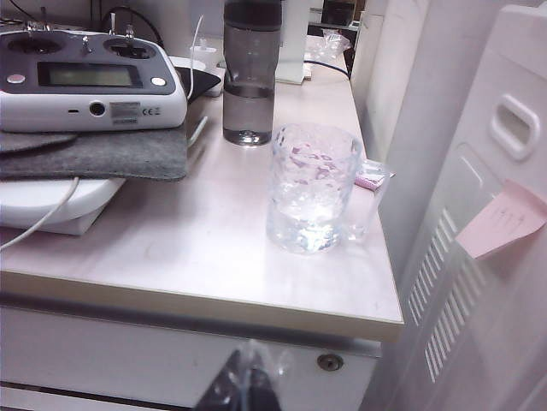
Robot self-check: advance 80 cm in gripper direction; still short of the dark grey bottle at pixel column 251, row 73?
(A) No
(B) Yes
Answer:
A
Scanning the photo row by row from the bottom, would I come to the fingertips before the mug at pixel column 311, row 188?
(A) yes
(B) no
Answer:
A
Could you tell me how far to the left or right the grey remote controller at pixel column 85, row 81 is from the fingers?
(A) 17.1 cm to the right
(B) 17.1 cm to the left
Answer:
B
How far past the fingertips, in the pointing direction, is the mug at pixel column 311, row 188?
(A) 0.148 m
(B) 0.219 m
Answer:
B
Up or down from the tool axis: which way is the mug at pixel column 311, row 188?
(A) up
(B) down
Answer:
B
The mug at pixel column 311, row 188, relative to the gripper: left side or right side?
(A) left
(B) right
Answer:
B
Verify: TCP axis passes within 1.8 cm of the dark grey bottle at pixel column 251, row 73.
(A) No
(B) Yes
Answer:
A
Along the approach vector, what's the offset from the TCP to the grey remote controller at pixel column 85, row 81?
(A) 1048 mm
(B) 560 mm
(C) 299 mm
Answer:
C
